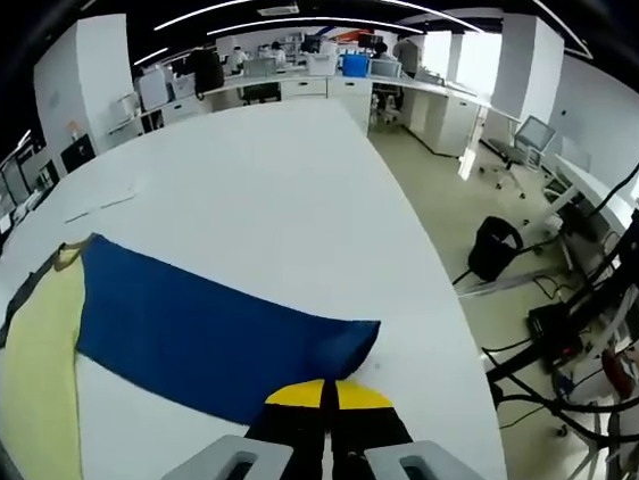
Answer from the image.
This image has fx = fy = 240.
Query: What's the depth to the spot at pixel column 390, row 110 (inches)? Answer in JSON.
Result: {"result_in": 128.1}
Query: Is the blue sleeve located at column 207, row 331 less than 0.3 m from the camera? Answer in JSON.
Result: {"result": true}
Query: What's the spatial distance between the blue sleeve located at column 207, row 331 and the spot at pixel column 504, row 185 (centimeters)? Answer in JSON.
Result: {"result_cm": 287.8}
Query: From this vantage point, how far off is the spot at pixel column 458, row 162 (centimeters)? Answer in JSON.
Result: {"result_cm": 232.7}
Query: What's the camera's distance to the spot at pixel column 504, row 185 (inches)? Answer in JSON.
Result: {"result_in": 79.3}
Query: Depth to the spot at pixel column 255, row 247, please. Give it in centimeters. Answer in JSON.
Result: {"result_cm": 22.9}
